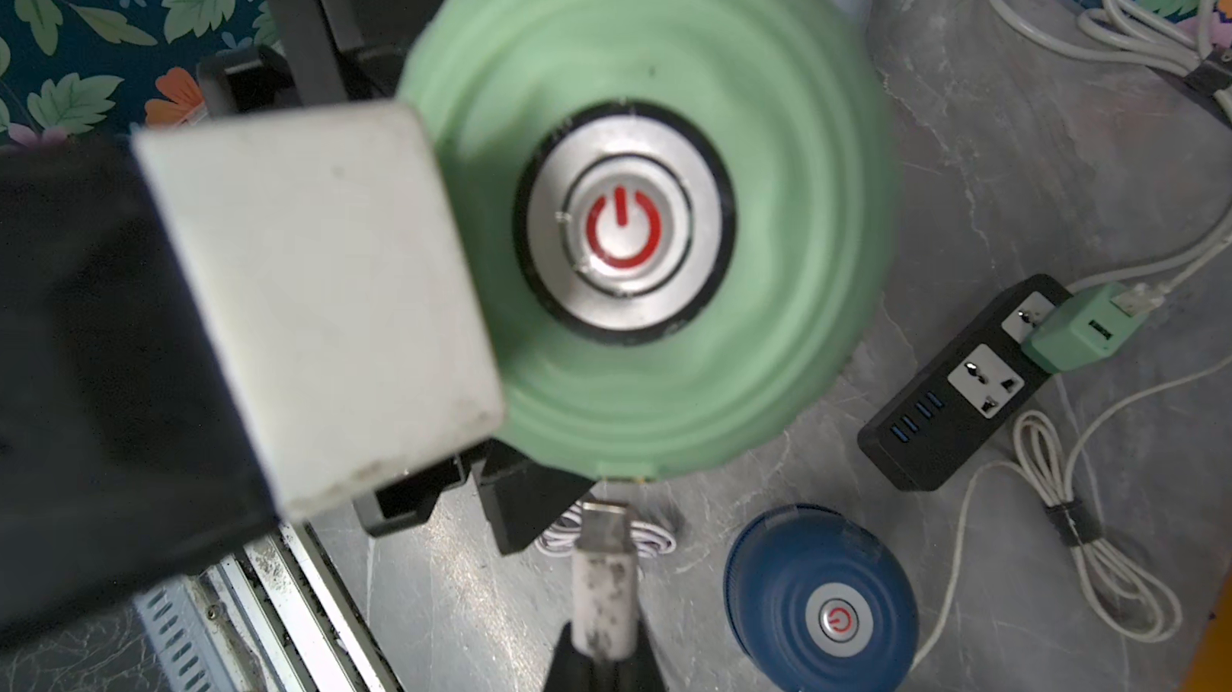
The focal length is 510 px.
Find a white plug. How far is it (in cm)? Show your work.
Location: (604, 585)
Opposite edges: (571, 582), (636, 583)
Size in the image = √((636 - 571)² + (583 - 582)²) = 65 px
True size ≈ 1.0 cm
Depth = focal length · true size / size in the image = 510 · 1.0 / 65 = 7.8 cm
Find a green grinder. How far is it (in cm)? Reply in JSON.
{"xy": [782, 151], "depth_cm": 6.7}
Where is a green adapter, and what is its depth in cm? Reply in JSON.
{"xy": [1076, 331], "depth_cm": 28.8}
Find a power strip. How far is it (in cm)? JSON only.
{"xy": [957, 387], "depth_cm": 32.9}
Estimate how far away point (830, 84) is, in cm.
6.5
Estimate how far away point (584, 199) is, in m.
0.070
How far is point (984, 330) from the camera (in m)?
0.336
